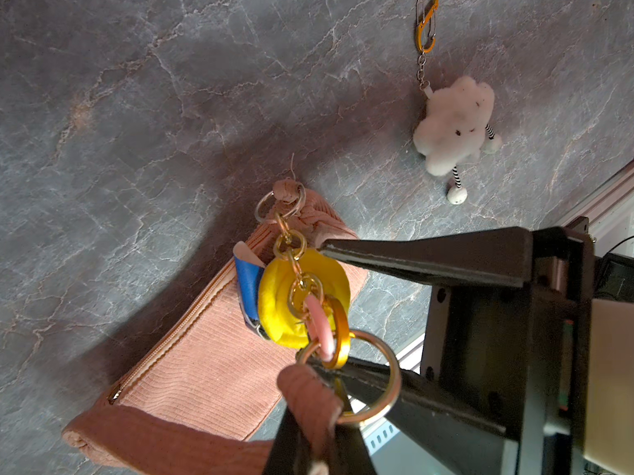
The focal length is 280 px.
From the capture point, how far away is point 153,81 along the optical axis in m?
0.195

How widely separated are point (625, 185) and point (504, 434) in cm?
66.8

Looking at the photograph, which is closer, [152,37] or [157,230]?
[152,37]

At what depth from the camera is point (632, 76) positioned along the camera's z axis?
16.84 inches

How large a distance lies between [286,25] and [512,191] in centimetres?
35.1

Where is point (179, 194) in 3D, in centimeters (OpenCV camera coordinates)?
(-10.8, -3.2, 22.1)

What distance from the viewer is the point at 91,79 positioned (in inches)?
7.17

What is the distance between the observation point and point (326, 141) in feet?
0.847

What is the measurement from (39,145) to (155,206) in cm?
7.3

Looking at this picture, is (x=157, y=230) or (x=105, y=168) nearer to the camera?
(x=105, y=168)

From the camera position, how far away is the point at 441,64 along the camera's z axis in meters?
0.286

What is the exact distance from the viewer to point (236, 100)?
0.219 metres

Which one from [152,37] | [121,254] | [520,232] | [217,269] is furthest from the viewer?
[217,269]

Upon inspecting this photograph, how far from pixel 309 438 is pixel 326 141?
22.9cm

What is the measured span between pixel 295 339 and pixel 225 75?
187mm

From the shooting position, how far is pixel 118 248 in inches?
8.40

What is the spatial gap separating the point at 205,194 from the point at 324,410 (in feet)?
0.646

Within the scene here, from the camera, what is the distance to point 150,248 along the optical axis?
0.222m

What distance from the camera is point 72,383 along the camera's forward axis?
8.87 inches

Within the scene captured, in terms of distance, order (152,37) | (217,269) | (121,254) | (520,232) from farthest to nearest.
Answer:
1. (217,269)
2. (121,254)
3. (152,37)
4. (520,232)

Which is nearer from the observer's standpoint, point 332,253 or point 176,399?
point 332,253

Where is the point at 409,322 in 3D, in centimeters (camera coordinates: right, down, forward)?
(12.3, 10.5, 36.8)

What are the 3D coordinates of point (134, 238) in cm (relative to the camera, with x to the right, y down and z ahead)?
(-14.1, 0.1, 21.6)
